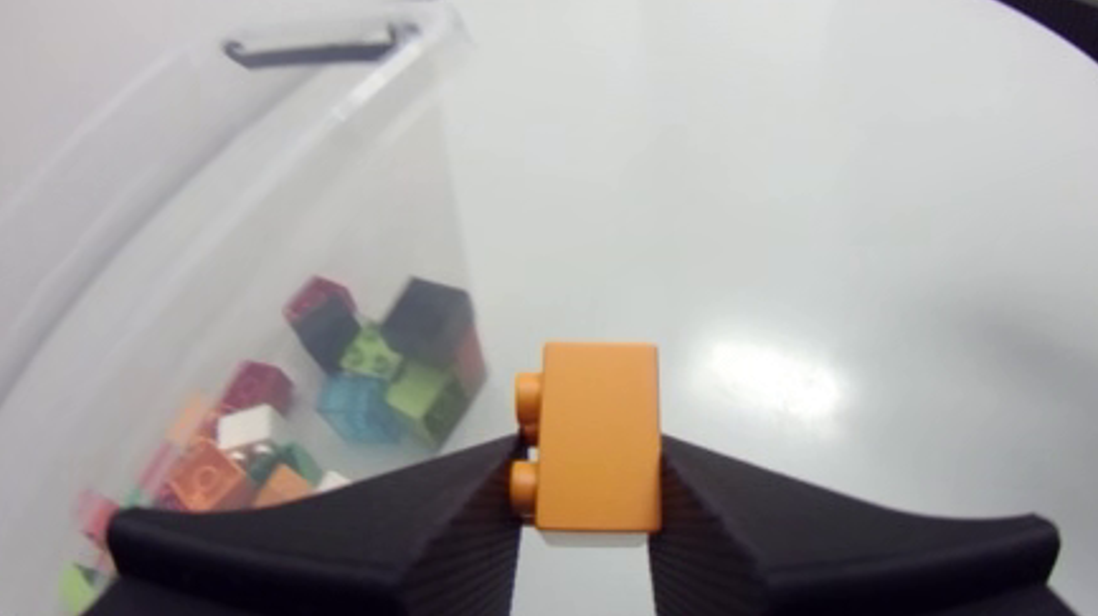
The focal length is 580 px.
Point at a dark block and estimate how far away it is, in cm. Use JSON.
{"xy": [429, 320], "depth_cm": 22.0}
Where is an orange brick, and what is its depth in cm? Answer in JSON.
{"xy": [209, 485], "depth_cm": 12.4}
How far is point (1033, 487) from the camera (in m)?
0.200
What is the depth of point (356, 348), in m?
0.177
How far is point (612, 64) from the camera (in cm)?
48.3
